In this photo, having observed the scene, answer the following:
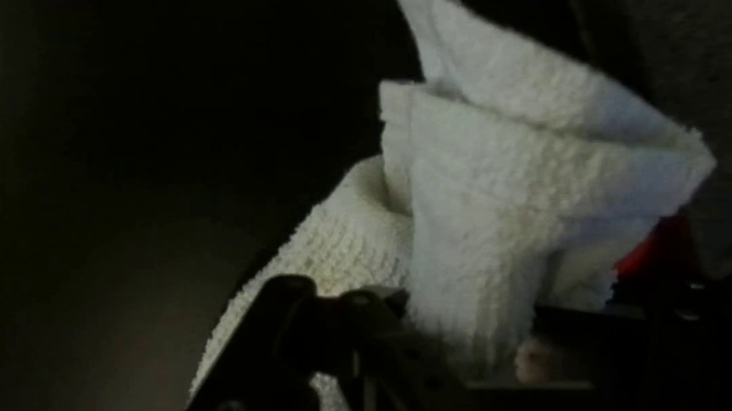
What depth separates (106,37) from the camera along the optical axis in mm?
166

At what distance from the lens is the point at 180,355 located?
0.21 meters

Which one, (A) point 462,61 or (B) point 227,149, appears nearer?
(A) point 462,61

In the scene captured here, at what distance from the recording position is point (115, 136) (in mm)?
178

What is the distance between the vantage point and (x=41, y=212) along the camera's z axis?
0.606 feet

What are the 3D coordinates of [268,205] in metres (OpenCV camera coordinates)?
(-0.038, 0.000, 0.193)

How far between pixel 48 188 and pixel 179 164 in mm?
48

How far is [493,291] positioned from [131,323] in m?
0.16

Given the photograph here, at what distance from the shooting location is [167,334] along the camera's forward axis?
0.21 m

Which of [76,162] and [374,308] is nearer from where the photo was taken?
[374,308]

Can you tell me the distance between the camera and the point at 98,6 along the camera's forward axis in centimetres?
16.2

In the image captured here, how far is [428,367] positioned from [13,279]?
7.04 inches

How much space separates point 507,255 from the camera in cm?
11.5

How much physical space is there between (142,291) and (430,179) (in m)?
0.14

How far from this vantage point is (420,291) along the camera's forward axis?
4.98 inches

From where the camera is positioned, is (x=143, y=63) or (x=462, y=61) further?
(x=143, y=63)

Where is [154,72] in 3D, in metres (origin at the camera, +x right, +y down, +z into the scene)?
(-0.073, -0.046, 0.171)

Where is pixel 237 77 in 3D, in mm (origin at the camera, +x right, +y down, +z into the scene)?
(-45, -45, 175)

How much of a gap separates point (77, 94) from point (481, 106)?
13.8cm

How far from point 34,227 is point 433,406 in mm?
172

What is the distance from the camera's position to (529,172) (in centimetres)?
10.8
